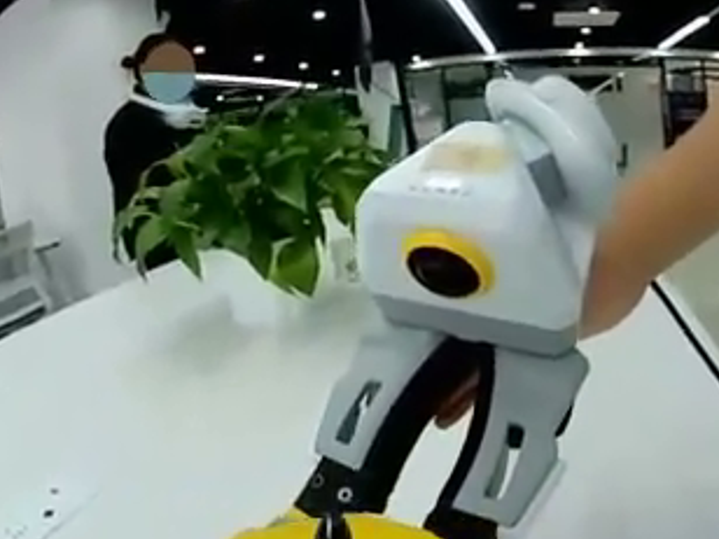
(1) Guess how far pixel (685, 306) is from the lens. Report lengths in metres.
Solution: 0.593 m.
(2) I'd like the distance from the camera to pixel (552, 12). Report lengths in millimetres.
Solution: 4800 mm.
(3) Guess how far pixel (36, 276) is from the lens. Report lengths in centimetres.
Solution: 234.3 cm.
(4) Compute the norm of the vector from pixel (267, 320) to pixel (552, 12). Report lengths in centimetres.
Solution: 559.5 cm.
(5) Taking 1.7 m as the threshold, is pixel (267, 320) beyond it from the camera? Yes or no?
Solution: No.
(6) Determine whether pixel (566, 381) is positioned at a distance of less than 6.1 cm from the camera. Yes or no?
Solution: No.
